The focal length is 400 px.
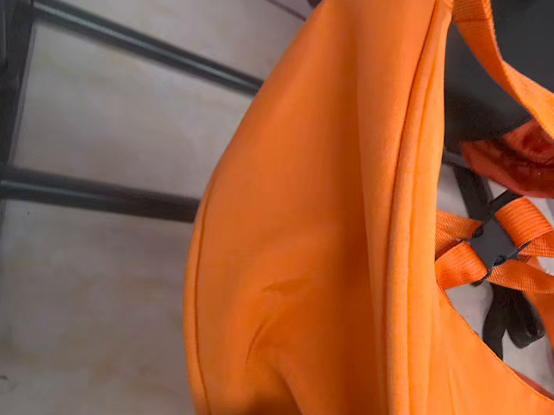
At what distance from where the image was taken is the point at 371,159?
0.303 feet

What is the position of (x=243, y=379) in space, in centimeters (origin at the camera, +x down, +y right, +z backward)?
(4.8, -0.9, -12.3)

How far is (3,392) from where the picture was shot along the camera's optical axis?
268 mm

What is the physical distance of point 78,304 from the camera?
0.305m

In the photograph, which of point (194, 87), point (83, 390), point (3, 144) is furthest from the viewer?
point (194, 87)

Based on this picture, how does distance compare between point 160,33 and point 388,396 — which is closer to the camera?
point 388,396

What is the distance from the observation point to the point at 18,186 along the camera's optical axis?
12.10 inches

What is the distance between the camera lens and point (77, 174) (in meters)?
0.353

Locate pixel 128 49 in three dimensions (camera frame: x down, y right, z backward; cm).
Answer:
(-13.2, -12.4, -43.6)

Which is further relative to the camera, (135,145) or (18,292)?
(135,145)

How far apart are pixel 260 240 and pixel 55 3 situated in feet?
1.191

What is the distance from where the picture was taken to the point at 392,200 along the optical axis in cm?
8.7

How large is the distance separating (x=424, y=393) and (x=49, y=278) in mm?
285

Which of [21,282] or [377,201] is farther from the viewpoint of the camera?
[21,282]

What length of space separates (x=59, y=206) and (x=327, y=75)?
26.2 cm

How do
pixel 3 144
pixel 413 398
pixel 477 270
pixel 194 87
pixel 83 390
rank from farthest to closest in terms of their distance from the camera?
pixel 194 87, pixel 477 270, pixel 3 144, pixel 83 390, pixel 413 398

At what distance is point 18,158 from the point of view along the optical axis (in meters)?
0.342

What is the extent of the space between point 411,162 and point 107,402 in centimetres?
26.3

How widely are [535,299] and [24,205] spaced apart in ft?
1.752

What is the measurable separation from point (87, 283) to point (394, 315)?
0.906ft

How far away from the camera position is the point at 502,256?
348 mm

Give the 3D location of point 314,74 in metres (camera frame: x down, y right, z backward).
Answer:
(-0.039, 0.013, -0.131)

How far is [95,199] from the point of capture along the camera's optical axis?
1.121 ft
